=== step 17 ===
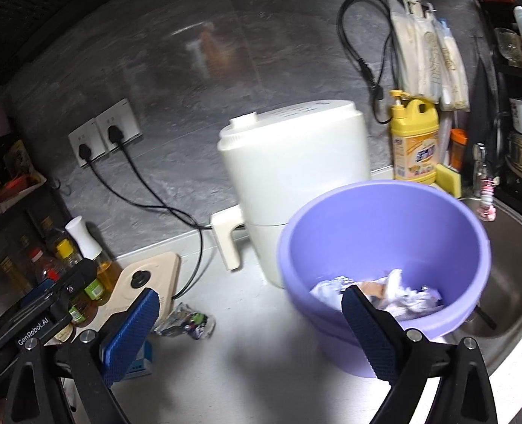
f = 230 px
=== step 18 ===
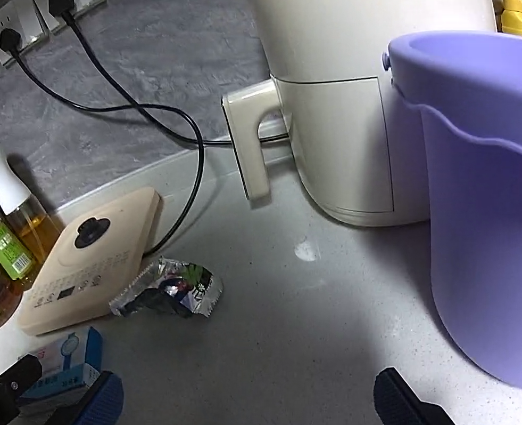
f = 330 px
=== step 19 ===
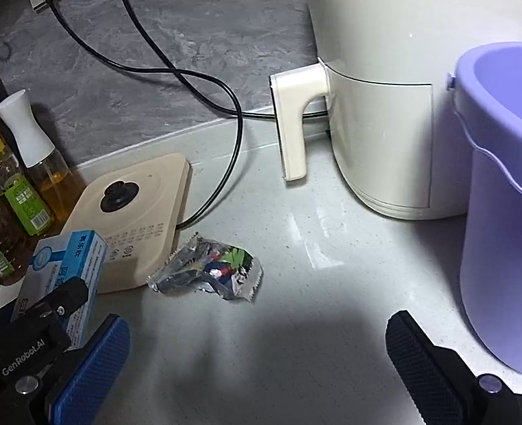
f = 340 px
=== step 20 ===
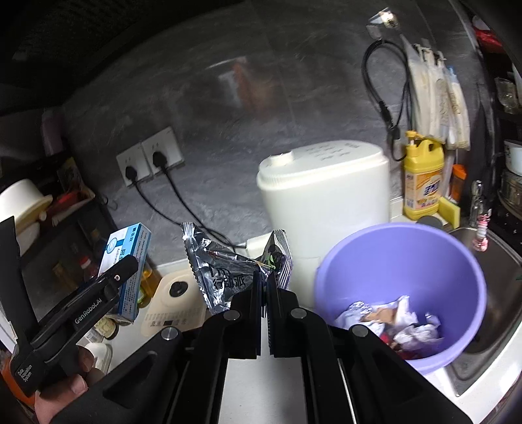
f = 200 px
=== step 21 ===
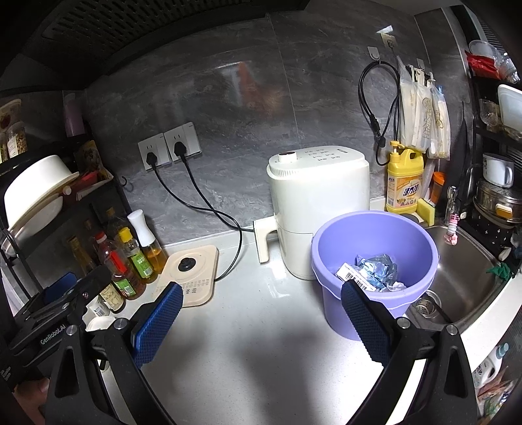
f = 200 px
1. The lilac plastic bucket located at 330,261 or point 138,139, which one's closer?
Of the lilac plastic bucket located at 330,261 and point 138,139, the one nearer the lens is the lilac plastic bucket located at 330,261.
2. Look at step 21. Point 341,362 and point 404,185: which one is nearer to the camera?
When point 341,362 and point 404,185 are compared by distance to the camera, the closer is point 341,362.
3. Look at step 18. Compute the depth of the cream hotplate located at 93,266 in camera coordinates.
The camera depth at the cream hotplate located at 93,266 is 0.326 metres.
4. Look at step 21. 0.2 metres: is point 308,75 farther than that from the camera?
Yes.
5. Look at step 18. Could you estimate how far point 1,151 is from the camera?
The z-distance from the camera to point 1,151 is 0.350 metres.
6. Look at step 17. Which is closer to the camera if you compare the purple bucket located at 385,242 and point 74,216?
For the purple bucket located at 385,242 versus point 74,216, closer to the camera is the purple bucket located at 385,242.
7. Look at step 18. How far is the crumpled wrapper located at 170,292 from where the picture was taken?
Along the camera's viewing axis, the crumpled wrapper located at 170,292 is 0.230 metres out.
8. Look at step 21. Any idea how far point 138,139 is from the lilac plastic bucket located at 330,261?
The vector from point 138,139 to the lilac plastic bucket located at 330,261 has a length of 0.574 metres.
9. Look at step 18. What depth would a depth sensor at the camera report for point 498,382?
Point 498,382 is at a depth of 0.139 metres.
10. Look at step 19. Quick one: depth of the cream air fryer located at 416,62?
The cream air fryer located at 416,62 appears at a camera distance of 0.197 metres.
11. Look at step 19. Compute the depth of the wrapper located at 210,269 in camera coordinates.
From where the picture was taken, the wrapper located at 210,269 is about 0.256 metres away.
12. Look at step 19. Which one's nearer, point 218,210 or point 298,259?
Of point 218,210 and point 298,259, the one in front from the camera's view is point 298,259.
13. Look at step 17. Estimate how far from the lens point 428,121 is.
Seen from the camera, point 428,121 lies at a depth of 0.412 metres.
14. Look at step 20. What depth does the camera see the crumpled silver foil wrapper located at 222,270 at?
The range from the camera to the crumpled silver foil wrapper located at 222,270 is 0.137 metres.
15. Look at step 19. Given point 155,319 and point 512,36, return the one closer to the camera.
When point 155,319 and point 512,36 are compared by distance to the camera, the closer is point 512,36.
